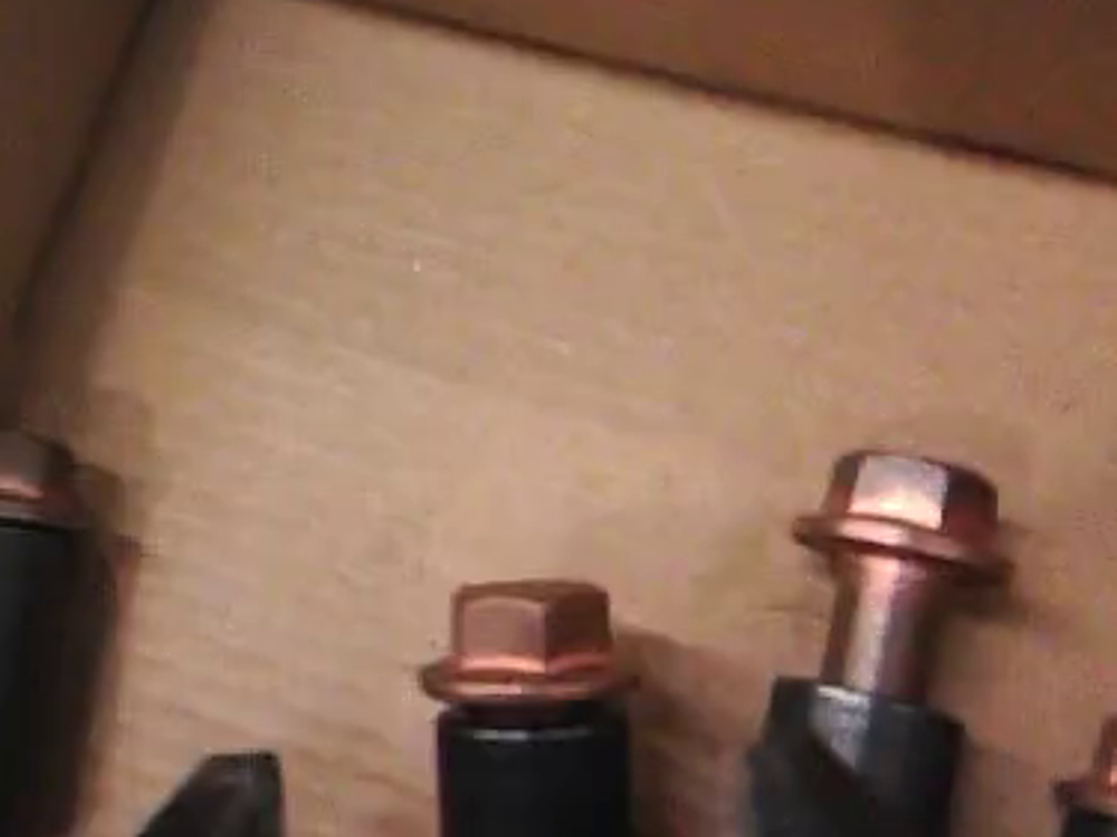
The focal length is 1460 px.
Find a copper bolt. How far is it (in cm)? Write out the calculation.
Position in the image: (904, 525)
Opposite edges: (822, 669), (954, 467)
Size in the image = √((954 - 822)² + (669 - 467)²) = 241 px
True size ≈ 2.1 cm
Distance = focal length · true size / size in the image = 1460 · 2.1 / 241 = 12.7 cm
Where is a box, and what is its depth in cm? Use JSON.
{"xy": [460, 189], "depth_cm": 15.8}
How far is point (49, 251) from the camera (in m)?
0.160
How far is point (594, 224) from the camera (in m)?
0.155
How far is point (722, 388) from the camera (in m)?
0.149
